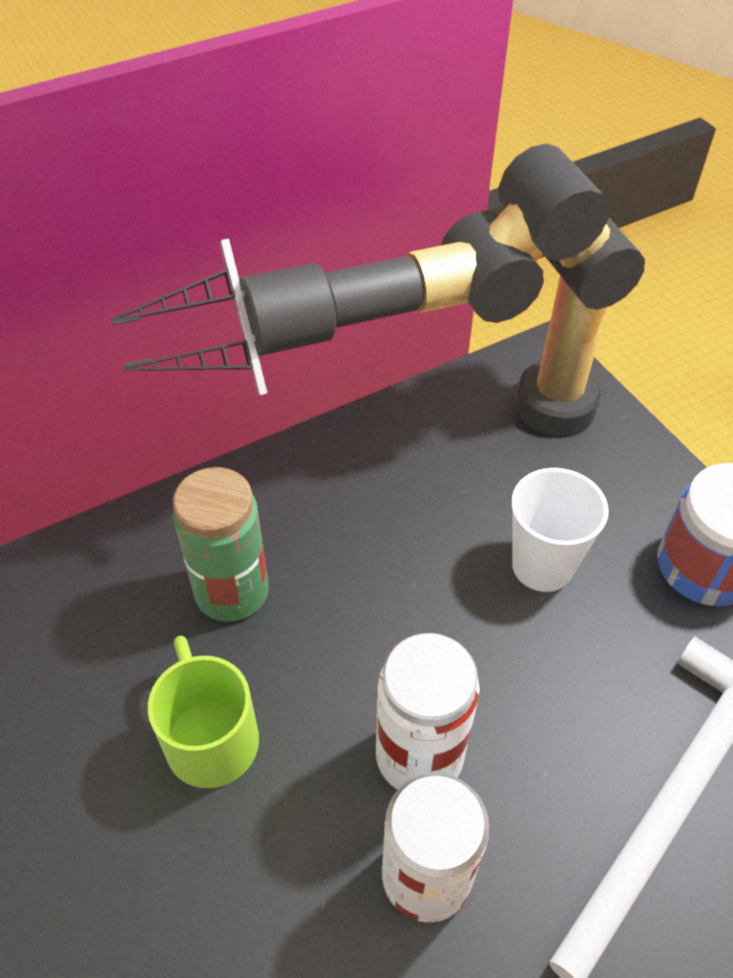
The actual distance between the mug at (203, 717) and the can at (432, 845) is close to 25.0 centimeters.
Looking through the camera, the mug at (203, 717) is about 75.0 centimeters away.
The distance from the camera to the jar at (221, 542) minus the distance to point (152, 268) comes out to -21.5 centimeters.
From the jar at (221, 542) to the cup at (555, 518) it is 31.0 centimeters.
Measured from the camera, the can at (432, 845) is 57.4 centimeters away.
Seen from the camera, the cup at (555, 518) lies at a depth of 83.5 centimeters.
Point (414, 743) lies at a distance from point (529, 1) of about 306.3 centimeters.
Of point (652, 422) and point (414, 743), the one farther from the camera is point (652, 422).
